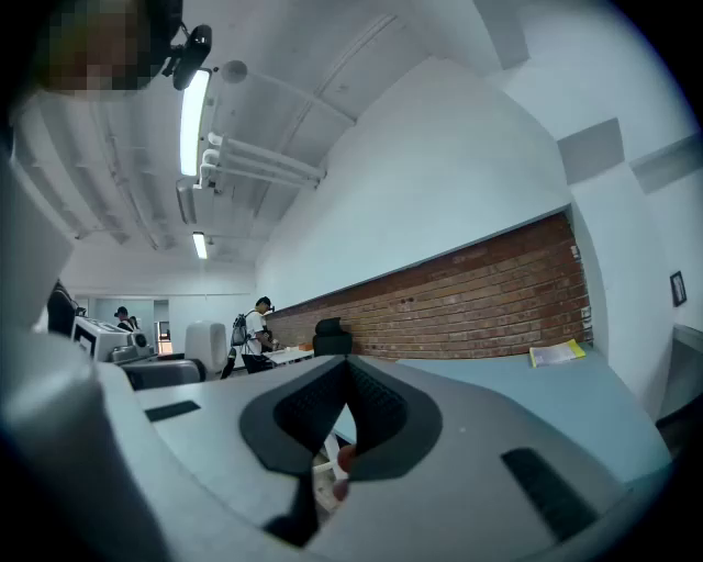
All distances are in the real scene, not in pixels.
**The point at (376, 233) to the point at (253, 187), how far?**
Going straight from the point at (376, 233) to the point at (253, 187) covers 2.15 metres.

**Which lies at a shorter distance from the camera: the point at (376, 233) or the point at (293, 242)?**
Measured from the camera, the closer of the point at (376, 233) and the point at (293, 242) is the point at (376, 233).

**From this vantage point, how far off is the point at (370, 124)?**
The camera is separated from the point at (370, 124) by 1.23 metres.

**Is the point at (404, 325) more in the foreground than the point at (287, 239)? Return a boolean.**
true

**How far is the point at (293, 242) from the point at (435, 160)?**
As the crow flies, the point at (293, 242) to the point at (435, 160) is 2.09 metres.

